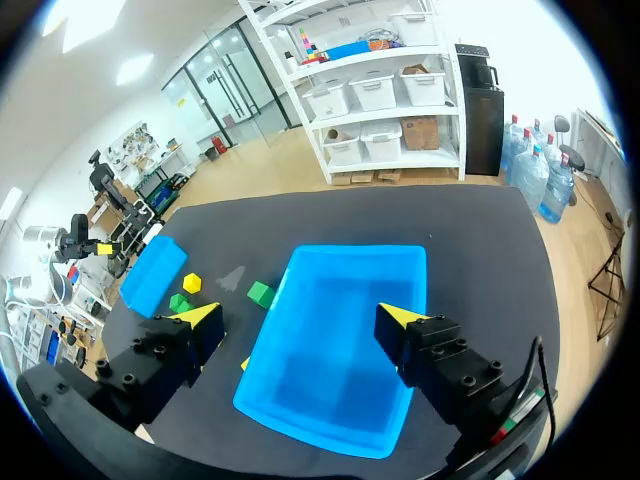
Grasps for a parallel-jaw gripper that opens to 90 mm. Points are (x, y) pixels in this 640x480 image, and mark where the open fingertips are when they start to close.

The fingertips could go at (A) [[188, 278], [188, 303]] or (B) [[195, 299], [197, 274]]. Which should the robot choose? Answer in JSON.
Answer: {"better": "B", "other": "slips"}

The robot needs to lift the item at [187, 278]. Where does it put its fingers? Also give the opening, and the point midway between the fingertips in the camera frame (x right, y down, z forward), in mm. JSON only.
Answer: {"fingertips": [[189, 297], [203, 275]], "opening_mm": 62, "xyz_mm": [-255, 121, 427]}

